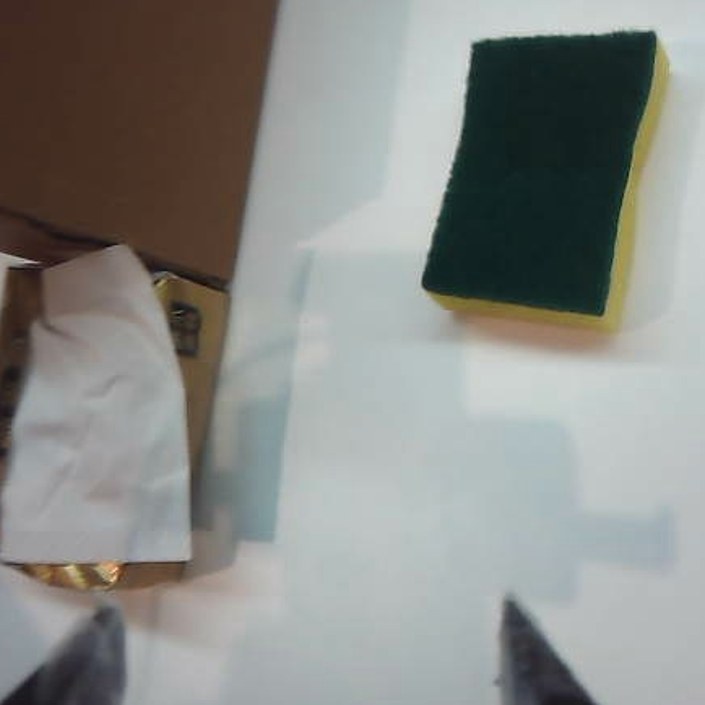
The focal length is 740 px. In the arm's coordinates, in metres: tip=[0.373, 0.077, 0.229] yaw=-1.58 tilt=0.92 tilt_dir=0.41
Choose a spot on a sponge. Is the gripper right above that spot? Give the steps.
Sponge: pixel (548, 177)
Going straight down, the gripper lands at: (619, 557)
Gap right in the image ≈ -0.010 m
Gap up in the image ≈ 0.131 m
Image right, in the arm's axes = (cos(yaw), sin(yaw)) = (cos(-1.58), sin(-1.58)) = (-0.009, -1.000)
Image up, in the arm's axes = (-sin(yaw), cos(yaw)) = (1.000, -0.009)
Move = gap right · image right + gap up · image up = -0.010 · (-0.009, -1.000) + 0.131 · (1.000, -0.009) = (0.131, 0.009) m
New position = tip + move = (0.373, 0.077) + (0.131, 0.009) = (0.504, 0.086) m
Distance to move = √(0.131² + 0.009²) = 0.131 m
Lined up (within 0.02 m)? 0.131 ≥ 0.02, so no
